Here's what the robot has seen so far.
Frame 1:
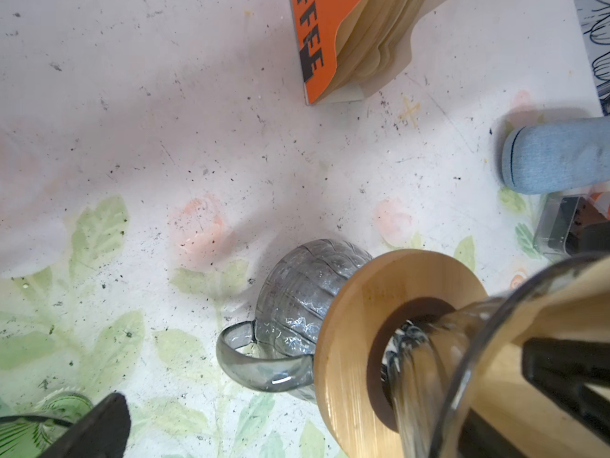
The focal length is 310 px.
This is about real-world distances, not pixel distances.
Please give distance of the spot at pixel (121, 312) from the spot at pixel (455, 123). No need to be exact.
About 12 in.
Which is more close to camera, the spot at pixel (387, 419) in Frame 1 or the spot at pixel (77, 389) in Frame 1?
The spot at pixel (387, 419) in Frame 1, it seems.
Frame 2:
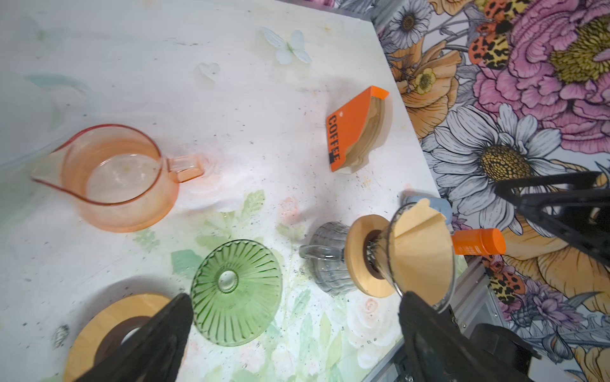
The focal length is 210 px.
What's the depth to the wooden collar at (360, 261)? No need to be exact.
11 in.
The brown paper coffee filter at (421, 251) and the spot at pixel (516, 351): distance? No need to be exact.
About 9 in, straight-line.
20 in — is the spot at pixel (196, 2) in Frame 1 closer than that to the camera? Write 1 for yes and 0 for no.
1
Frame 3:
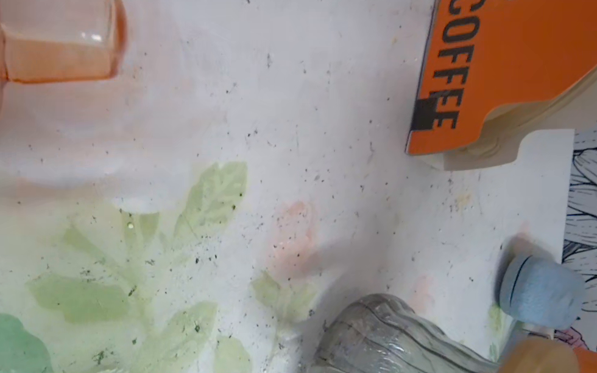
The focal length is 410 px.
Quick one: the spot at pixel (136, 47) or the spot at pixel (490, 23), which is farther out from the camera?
The spot at pixel (490, 23) is more distant.
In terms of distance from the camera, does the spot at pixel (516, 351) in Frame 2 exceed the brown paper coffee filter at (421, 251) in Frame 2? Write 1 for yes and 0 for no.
1
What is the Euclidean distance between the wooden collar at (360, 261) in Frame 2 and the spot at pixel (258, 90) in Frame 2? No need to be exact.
That's roughly 13 in.
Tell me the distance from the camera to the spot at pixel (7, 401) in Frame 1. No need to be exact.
Looks like 7 in.
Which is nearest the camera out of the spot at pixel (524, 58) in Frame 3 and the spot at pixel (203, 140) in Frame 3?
Closer: the spot at pixel (203, 140) in Frame 3
